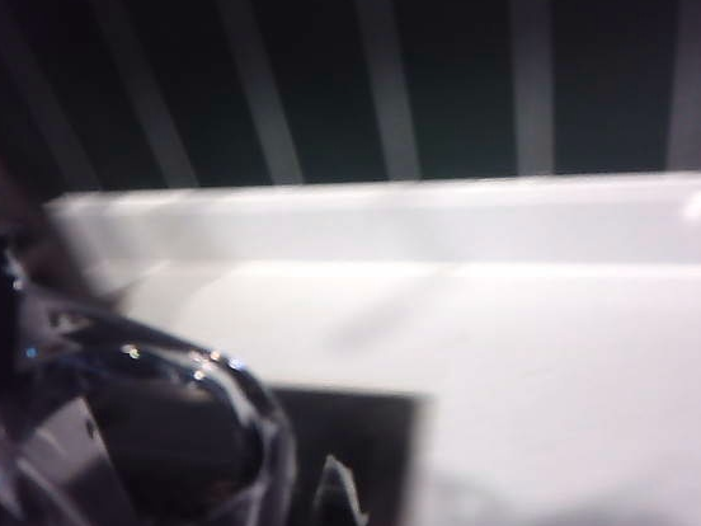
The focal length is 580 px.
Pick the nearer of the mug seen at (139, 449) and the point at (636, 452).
The point at (636, 452)
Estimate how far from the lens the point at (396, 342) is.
Around 33 centimetres
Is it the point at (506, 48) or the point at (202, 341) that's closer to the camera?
The point at (506, 48)
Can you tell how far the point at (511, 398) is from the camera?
Around 28 centimetres
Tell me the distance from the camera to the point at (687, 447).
Around 24 centimetres
